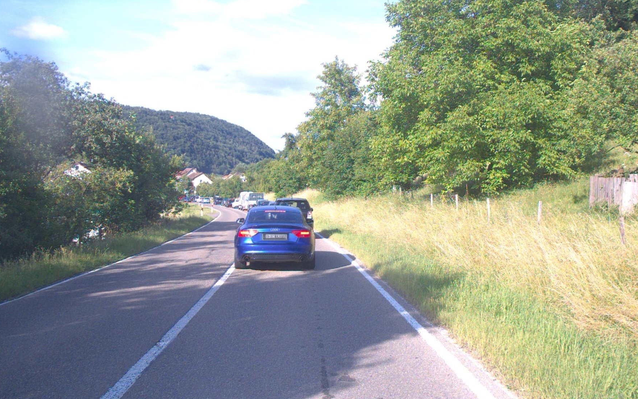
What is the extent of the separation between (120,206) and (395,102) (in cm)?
1239

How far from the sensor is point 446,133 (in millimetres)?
23274

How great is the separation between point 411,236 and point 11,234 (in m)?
10.5

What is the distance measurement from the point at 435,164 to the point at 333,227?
6.52 meters

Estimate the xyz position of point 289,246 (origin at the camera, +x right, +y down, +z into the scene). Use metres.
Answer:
(-0.62, 0.95, 12.28)

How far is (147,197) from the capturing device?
25.6m

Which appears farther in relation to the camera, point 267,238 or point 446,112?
point 446,112

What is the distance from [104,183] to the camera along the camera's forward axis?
20746mm

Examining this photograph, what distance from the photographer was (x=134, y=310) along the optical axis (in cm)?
821

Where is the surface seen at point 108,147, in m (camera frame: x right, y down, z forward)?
(-8.23, -1.94, 22.90)

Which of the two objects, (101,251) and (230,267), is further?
(101,251)

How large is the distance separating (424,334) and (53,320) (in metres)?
4.66

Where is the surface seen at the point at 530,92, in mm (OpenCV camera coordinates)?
(8303, -4012, 22705)

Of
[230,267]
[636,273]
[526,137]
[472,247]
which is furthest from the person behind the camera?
[526,137]

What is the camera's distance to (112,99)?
2539 centimetres

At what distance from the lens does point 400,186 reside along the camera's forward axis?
1557 inches

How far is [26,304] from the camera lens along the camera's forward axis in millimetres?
8748

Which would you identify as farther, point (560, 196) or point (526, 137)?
point (526, 137)

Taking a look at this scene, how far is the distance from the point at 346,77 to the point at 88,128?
1472 inches

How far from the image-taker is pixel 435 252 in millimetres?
14437

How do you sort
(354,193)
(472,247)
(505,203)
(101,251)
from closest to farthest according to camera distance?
(472,247), (101,251), (505,203), (354,193)

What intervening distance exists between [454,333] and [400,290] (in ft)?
10.6

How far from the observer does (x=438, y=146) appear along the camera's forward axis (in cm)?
2703
